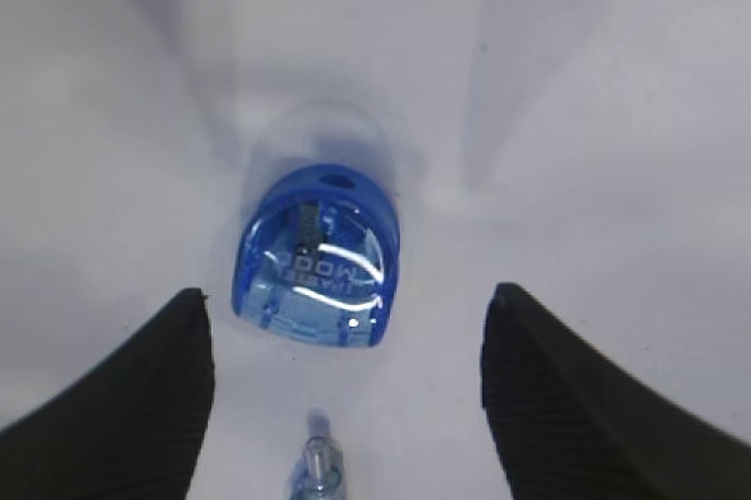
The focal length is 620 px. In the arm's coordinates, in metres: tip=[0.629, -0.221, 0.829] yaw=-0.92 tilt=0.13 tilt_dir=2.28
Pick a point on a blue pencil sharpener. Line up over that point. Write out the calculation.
Blue pencil sharpener: pixel (317, 257)
Going straight down, the gripper lands at: (349, 262)
Gap right in the image ~ -0.008 m
Gap up in the image ~ 0.001 m
Image right, in the arm's axes = (cos(yaw), sin(yaw)) = (cos(-0.92), sin(-0.92)) = (0.606, -0.796)
Image up, in the arm's axes = (-sin(yaw), cos(yaw)) = (0.796, 0.606)
Move = gap right * image right + gap up * image up = -0.008 * (0.606, -0.796) + 0.001 * (0.796, 0.606) = (-0.004, 0.007) m
Target = tip + move = (0.629, -0.221) + (-0.004, 0.007) = (0.625, -0.214) m
Distance to move = sqrt((-0.004)**2 + 0.007**2) = 0.008 m
Lined up before moving (within 0.02 m)? 0.008 < 0.02, so yes
